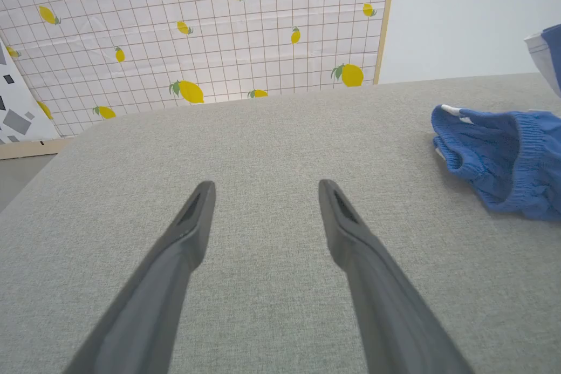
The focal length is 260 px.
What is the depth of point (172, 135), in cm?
37.9
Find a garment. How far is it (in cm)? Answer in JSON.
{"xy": [524, 156], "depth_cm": 18.9}
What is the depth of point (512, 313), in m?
0.166
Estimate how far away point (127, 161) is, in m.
0.340
